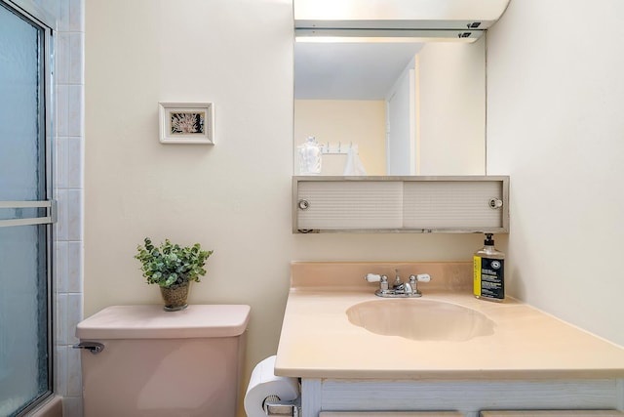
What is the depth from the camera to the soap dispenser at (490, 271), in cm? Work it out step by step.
Edges: (489, 233), (489, 300)
True size across the line of sight ~ 19.7 cm
Size in the image = 300 - 233 = 67 px
Focal length ~ 350 px
Distance = focal length * true size / size in the image = 350 * 19.7 / 67 = 102.9 cm
